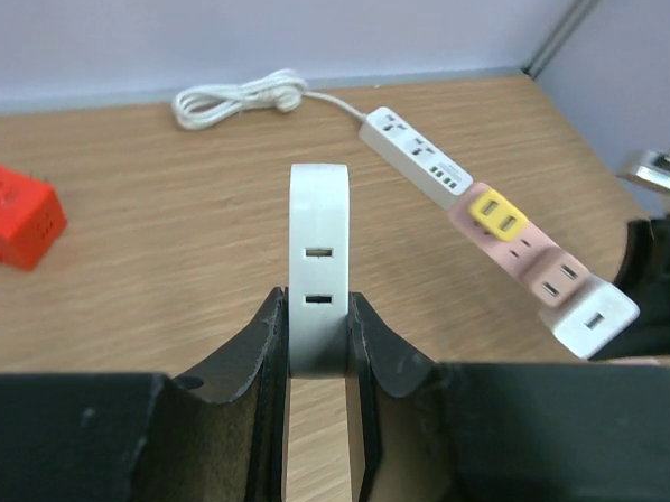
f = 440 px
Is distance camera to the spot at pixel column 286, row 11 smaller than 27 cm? no
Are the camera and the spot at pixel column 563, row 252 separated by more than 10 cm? yes
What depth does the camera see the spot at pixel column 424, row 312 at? about 47.4 cm
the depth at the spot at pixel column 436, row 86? about 70.0 cm
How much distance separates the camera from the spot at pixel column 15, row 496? about 2.9 cm
